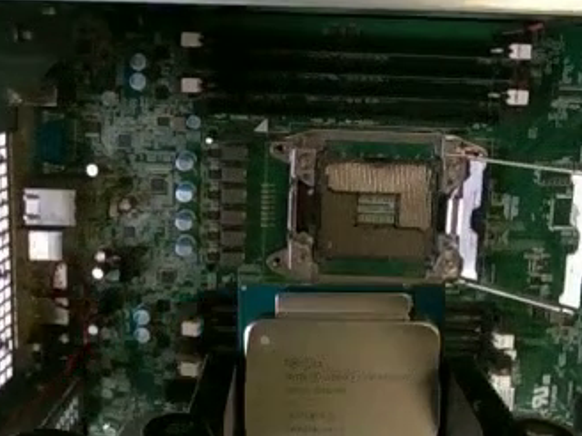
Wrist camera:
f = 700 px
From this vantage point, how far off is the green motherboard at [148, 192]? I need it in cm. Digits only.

34.1

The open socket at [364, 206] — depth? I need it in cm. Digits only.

33.7

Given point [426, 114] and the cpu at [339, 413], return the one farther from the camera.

point [426, 114]

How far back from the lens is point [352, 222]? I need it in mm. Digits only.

338

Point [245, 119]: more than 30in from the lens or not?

no

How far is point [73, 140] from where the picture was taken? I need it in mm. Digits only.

336

